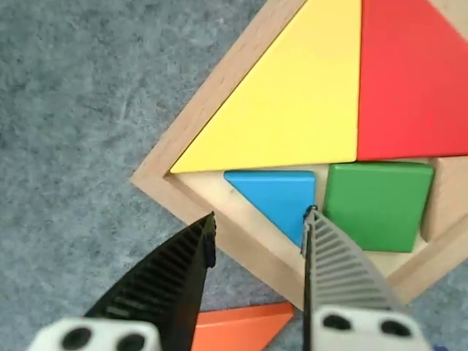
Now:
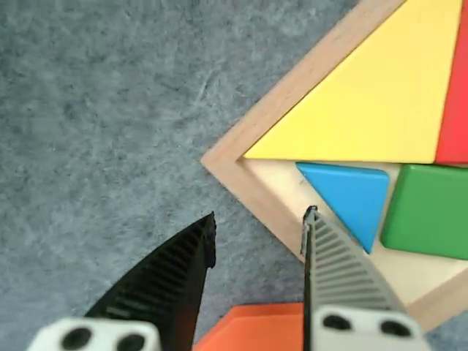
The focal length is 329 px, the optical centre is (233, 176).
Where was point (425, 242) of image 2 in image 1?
[361, 238]
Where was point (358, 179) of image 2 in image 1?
[286, 183]
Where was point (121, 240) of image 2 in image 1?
[71, 261]
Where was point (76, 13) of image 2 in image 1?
out of view
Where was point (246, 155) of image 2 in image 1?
[172, 170]
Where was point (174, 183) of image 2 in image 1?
[112, 201]
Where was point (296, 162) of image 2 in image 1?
[225, 172]
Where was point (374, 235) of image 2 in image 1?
hidden
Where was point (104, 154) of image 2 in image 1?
[41, 179]
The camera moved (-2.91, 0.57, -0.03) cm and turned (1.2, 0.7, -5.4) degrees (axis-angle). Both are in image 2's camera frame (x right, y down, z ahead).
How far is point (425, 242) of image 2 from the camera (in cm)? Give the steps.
Match in image 1: (361, 238)
Lens distortion: small
Without the rotation = (361, 238) rotated by (-1.2, -0.7, 5.4) degrees = (350, 256)
Disparity in x = 350 - 425 = -75 px
Pixels from centre = 350 - 233 = 117 px
Depth = (focal length * move right - pixels from centre * move ahead) / disparity = (329 * (-2.91) - 117 * (-0.03)) / (-75) = (-957.39 - (-3.51)) / (-75) = -953.88 / (-75) = 12.7 cm
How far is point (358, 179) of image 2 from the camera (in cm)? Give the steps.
Match in image 1: (286, 183)
Lens distortion: small
Without the rotation = (286, 183) rotated by (-1.2, -0.7, 5.4) degrees = (281, 195)
Disparity in x = 281 - 358 = -77 px
Pixels from centre = 281 - 233 = 48 px
Depth = (focal length * move right - pixels from centre * move ahead) / disparity = (329 * (-2.91) - 48 * (-0.03)) / (-77) = (-957.39 - (-1.44)) / (-77) = -955.95 / (-77) = 12.4 cm
